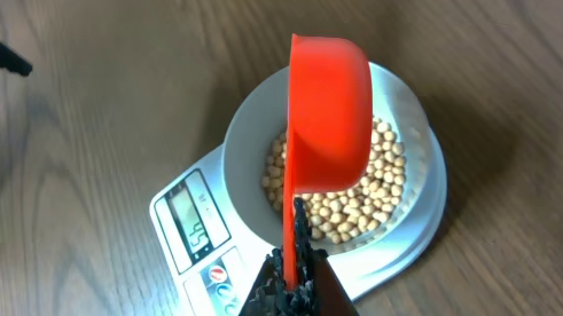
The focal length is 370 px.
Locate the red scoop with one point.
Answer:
[326,111]

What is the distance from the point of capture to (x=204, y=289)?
0.278 meters

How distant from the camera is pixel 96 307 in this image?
0.326 meters

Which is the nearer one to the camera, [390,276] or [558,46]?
[390,276]

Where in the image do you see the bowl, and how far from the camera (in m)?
[256, 144], 0.250 m

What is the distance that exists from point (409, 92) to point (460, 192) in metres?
0.097

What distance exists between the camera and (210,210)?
0.960 feet

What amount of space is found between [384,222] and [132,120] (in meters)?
0.278

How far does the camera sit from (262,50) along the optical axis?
1.151 ft

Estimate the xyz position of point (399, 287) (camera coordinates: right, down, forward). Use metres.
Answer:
(0.079, 0.087, 0.249)

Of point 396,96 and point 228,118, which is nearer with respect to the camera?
point 396,96

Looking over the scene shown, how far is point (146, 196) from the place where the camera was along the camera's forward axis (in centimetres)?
34.4

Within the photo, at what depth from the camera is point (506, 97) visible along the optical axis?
263 millimetres

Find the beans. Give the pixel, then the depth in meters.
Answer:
[364,195], 0.226 meters

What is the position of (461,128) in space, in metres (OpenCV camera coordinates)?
(0.131, -0.021, 0.267)

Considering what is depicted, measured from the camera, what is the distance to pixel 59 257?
35.8 centimetres

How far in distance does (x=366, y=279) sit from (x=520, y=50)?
202mm

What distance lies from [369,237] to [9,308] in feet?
1.179

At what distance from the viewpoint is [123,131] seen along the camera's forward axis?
38.0cm

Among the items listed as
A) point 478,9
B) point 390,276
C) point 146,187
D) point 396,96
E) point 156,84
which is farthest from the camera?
point 156,84
